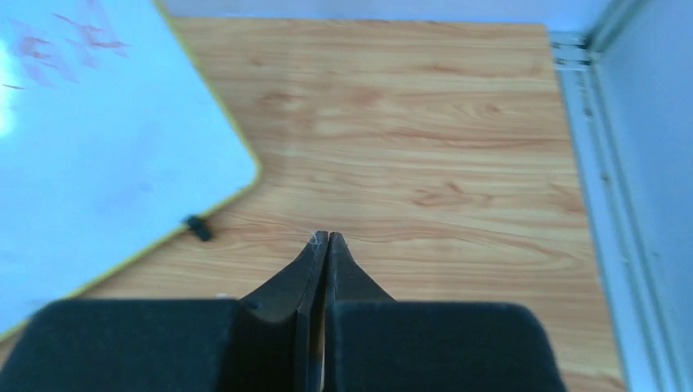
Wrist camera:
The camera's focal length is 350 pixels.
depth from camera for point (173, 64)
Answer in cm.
30.9 cm.
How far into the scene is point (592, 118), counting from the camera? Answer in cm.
44.6 cm.
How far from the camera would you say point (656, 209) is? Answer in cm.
39.8 cm.
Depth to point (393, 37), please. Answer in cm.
48.6 cm.
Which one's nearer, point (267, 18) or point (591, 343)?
Point (591, 343).
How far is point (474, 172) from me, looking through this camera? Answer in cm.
39.9 cm.
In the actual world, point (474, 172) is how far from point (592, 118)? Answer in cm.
19.2 cm.
